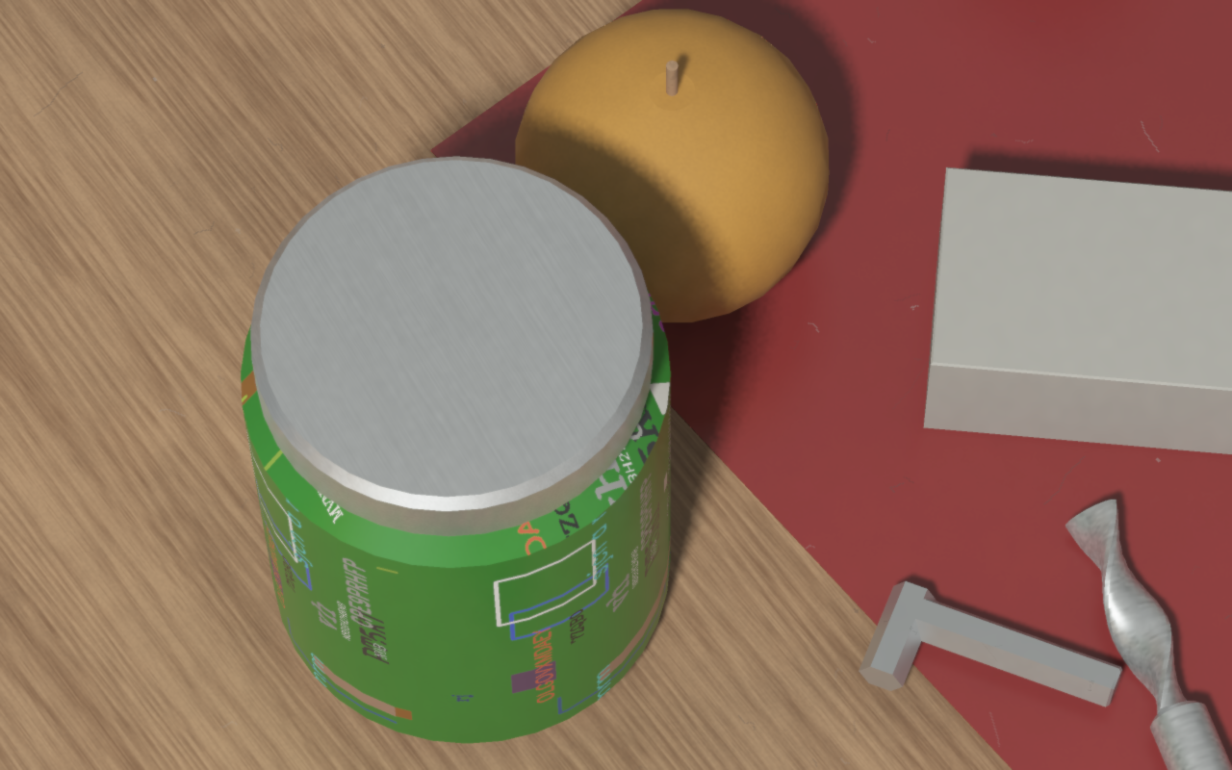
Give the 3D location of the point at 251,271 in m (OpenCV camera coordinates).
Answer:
(-0.081, -0.025, 1.037)

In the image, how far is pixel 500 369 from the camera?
898mm

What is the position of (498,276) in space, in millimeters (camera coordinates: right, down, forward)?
(-23, -21, 907)

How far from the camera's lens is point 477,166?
3.015ft

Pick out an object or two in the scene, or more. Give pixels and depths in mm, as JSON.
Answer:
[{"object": "hex key", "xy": [980, 644], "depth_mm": 983}]

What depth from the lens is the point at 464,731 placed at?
3.186 feet

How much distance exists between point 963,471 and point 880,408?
23mm

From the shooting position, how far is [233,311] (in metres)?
1.032

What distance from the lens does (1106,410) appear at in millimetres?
1000

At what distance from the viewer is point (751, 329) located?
1.028 metres

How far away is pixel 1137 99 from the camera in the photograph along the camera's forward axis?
3.459 ft

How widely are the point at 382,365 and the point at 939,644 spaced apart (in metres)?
0.155

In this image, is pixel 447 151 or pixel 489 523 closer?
pixel 489 523

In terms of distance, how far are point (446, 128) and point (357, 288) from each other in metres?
0.152

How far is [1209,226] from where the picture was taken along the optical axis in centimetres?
100.4

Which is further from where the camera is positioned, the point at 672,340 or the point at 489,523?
the point at 672,340

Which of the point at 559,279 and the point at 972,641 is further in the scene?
the point at 972,641

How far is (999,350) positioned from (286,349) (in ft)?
0.561
